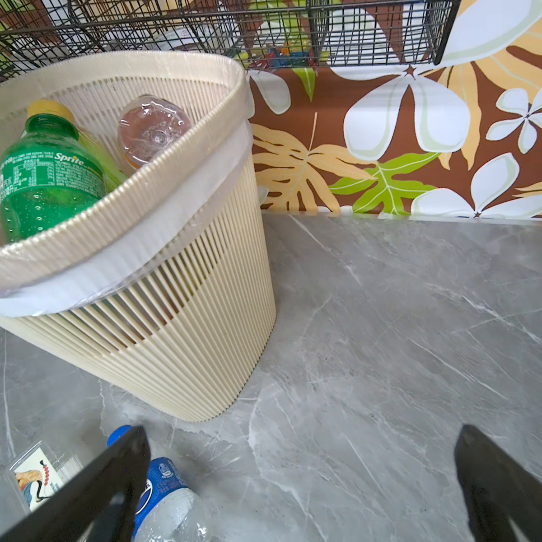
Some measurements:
On the screen, which way vertically is the green bottle near (x=51, y=172) from the beige slatted bin near (x=174, y=335)? Up or down?
up

Keeping the beige slatted bin near (x=174, y=335) where it is, which way must the green bottle near (x=51, y=172) be moved to reach it, right or left?
right

